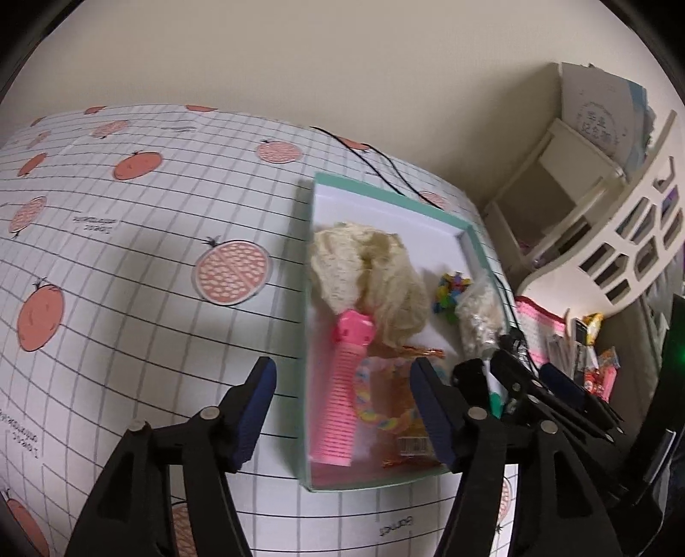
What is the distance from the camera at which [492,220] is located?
51.6 centimetres

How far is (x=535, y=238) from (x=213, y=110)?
2.735 ft

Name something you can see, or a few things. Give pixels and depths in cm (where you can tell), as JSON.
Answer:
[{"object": "pastel braided ring", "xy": [377, 418]}, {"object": "teal-rimmed white tray", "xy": [387, 195], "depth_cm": 30.1}, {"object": "pink roller", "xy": [342, 393], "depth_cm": 15.9}, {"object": "cream lace cloth", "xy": [367, 266]}]

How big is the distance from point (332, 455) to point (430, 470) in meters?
0.08

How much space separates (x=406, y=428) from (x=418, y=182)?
0.40m

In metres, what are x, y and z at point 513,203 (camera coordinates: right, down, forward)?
(0.419, -0.221, 0.509)

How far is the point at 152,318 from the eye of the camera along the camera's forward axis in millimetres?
158

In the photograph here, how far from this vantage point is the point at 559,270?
290 millimetres

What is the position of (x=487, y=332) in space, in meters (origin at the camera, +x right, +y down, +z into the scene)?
(0.133, 0.035, 0.211)

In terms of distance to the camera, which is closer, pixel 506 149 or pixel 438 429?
pixel 438 429

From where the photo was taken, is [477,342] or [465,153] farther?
[465,153]

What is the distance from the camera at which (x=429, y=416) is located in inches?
3.48

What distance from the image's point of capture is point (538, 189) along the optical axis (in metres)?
0.46

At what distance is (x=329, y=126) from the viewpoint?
1.378 feet

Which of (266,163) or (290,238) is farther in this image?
(266,163)

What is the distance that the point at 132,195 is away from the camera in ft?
0.66

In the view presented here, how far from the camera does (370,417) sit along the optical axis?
150 mm

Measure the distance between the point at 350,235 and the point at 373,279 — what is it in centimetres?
5.3
